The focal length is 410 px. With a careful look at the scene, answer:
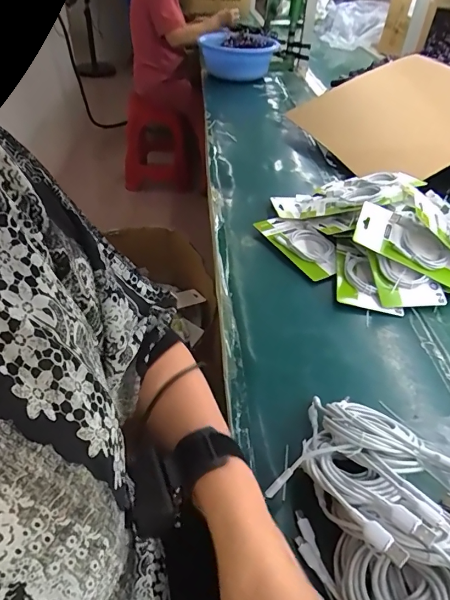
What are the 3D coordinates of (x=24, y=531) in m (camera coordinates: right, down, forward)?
(-0.102, 0.118, 0.208)

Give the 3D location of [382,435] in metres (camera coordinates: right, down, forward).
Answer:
(0.143, 0.123, 0.371)

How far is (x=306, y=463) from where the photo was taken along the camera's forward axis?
38.0cm

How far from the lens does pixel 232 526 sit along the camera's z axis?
284mm

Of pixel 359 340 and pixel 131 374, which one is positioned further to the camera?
pixel 359 340

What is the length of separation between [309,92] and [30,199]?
5.038 feet

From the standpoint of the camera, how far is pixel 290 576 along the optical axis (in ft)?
0.888

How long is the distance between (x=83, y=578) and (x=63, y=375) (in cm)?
11.1

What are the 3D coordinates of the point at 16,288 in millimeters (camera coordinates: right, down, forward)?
(-111, -6, 219)

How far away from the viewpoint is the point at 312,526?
0.379 m

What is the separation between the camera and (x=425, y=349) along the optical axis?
560 mm

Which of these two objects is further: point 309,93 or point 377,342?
point 309,93

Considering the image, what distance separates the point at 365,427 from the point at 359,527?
85 millimetres

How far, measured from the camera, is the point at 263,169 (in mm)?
1052

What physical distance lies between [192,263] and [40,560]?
93.2 cm

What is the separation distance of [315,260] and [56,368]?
53.4 cm

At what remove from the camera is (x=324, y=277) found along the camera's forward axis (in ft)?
2.177

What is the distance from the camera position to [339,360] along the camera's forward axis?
54.8cm

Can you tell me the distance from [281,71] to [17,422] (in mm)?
1981

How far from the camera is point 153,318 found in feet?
1.295

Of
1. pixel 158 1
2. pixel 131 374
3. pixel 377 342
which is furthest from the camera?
pixel 158 1

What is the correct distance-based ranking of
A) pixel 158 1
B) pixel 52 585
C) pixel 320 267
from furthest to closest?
pixel 158 1 → pixel 320 267 → pixel 52 585

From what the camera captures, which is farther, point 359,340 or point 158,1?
point 158,1
